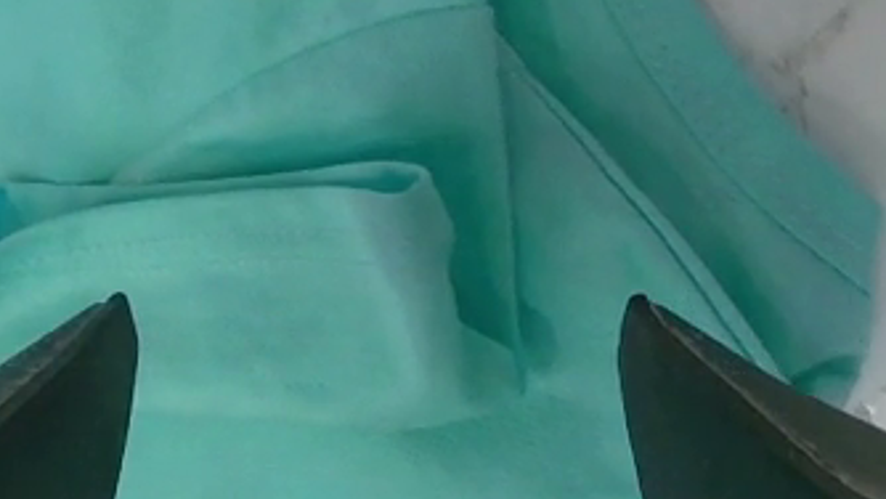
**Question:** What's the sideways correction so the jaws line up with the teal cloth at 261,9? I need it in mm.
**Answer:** Left by 24 mm

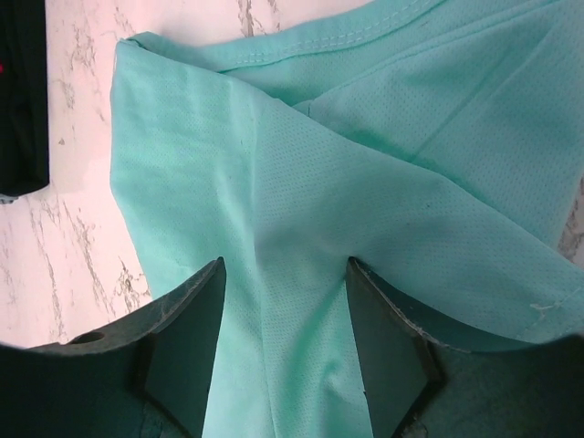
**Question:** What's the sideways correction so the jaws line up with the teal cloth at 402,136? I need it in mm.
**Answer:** Right by 42 mm

